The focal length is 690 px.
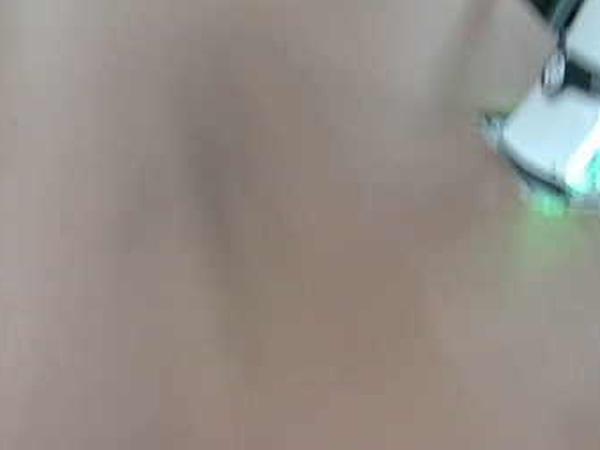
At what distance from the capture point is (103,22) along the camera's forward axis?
99.9 cm

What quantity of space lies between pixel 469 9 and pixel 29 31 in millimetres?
814

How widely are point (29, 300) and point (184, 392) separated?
0.164 m

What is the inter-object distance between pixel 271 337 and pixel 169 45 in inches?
21.12

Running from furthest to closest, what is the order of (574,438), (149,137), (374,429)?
(149,137) > (574,438) > (374,429)

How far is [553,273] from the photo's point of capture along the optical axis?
0.803 metres

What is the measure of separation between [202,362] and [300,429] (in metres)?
0.101

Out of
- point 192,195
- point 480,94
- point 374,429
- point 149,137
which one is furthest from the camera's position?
point 480,94

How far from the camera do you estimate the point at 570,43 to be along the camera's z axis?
0.949 meters

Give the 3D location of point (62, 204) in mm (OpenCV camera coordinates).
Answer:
(-243, -21, 686)

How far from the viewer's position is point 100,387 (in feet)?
1.750

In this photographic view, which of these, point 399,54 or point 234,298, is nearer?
point 234,298

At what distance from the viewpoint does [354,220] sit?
78.7 cm

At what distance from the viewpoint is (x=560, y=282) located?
79.4cm

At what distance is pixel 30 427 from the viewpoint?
1.605 feet

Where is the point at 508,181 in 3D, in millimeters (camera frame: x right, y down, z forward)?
(266, -53, 930)

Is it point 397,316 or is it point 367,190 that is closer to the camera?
point 397,316

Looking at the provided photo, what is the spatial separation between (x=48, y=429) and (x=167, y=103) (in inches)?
19.36

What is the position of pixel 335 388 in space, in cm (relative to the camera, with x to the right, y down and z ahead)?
(3.1, 14.3, 59.6)

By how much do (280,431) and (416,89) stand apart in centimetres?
66.2

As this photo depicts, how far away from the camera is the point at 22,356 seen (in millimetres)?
536

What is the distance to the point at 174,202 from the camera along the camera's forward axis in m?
0.731

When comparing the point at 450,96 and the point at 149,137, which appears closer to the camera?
the point at 149,137
